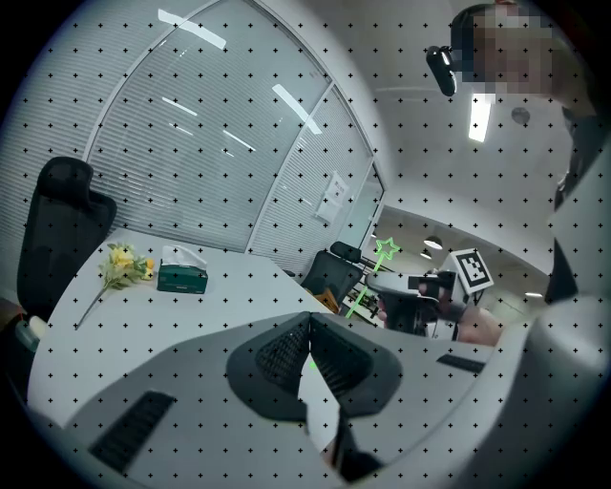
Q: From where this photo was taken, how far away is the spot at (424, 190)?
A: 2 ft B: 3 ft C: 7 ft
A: C
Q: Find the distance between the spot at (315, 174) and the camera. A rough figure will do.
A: 4 ft
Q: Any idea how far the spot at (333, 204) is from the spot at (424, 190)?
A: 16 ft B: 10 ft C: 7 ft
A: C
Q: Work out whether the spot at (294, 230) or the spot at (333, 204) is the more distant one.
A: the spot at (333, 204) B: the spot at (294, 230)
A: A
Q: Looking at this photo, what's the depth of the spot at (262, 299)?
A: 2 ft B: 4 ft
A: A
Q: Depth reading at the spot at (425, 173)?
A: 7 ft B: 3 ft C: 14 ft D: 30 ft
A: A
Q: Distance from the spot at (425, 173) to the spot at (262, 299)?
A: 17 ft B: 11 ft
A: B
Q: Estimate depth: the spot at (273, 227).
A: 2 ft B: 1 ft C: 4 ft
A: C
